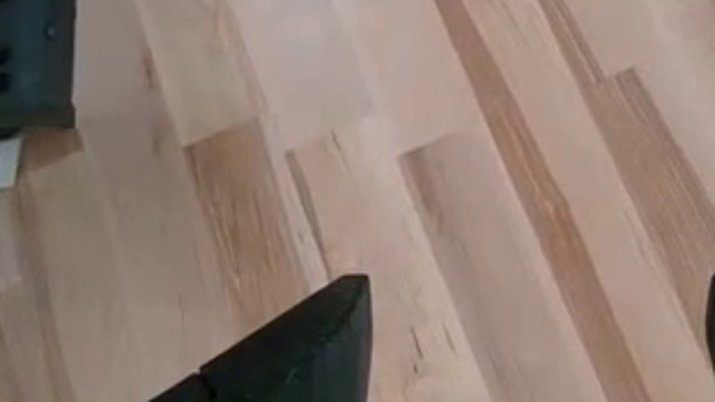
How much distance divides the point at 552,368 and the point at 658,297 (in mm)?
53

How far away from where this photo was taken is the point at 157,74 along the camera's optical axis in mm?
372

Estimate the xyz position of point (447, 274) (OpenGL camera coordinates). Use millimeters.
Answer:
(40, -32, -320)

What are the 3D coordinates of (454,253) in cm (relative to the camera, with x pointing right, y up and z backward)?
(4.3, -2.3, -32.1)

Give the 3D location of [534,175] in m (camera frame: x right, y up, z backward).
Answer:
(0.078, 0.011, -0.319)

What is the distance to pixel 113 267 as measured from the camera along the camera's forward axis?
1.172ft

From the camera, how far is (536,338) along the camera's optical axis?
1.004 ft

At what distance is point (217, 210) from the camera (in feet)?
1.151

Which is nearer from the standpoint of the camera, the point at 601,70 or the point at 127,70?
the point at 601,70

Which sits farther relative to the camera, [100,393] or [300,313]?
[100,393]

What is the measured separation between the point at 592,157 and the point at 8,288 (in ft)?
0.888

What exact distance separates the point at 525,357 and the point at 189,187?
0.557 ft

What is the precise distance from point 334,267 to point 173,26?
0.145 m

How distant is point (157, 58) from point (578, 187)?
0.686 ft

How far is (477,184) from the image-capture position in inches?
12.77

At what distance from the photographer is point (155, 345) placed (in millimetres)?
345

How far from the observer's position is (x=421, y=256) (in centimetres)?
32.4

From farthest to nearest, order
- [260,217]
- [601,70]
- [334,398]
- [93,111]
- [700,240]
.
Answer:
1. [93,111]
2. [260,217]
3. [601,70]
4. [700,240]
5. [334,398]

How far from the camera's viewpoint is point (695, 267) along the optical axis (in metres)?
0.295

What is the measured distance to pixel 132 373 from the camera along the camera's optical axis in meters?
0.345

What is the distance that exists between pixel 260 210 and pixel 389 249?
62 mm

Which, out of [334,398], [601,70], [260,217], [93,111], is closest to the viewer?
[334,398]

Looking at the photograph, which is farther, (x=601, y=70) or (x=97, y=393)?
(x=97, y=393)
